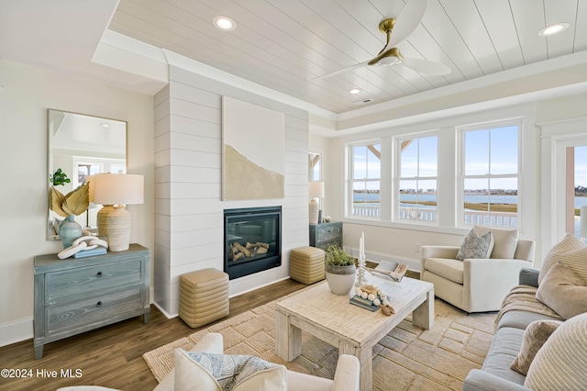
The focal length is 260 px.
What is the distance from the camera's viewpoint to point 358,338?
153 cm

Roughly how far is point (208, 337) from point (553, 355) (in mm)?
1342

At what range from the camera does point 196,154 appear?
9.37 feet

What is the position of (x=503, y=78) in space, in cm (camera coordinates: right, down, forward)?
(248, -138, 306)

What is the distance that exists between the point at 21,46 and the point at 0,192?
120 centimetres

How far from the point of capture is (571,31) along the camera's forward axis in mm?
2266

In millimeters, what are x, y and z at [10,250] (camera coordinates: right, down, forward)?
(-2453, 473, 2240)

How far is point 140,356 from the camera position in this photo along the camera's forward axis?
205 cm

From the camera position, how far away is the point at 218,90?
9.91 ft

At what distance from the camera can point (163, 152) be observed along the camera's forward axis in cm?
279

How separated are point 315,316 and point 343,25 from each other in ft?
7.53

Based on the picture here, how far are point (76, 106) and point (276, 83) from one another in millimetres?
2171

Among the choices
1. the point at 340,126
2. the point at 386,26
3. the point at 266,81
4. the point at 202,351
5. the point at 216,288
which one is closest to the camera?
the point at 202,351

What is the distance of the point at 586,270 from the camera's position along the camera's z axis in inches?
67.2

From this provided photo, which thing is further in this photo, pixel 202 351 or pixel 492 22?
pixel 492 22

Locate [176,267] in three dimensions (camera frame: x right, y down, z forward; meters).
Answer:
(-1.22, 0.75, 2.70)

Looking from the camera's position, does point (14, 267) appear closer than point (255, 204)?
Yes

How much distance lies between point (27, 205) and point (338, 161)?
453 cm

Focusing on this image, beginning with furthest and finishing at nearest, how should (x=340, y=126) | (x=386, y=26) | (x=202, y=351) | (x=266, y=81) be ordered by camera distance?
1. (x=340, y=126)
2. (x=266, y=81)
3. (x=386, y=26)
4. (x=202, y=351)

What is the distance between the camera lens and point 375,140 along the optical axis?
4855 millimetres

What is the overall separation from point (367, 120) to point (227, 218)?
2.86 metres

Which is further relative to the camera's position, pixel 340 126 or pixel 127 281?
pixel 340 126

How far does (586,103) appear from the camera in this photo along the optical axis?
9.50ft
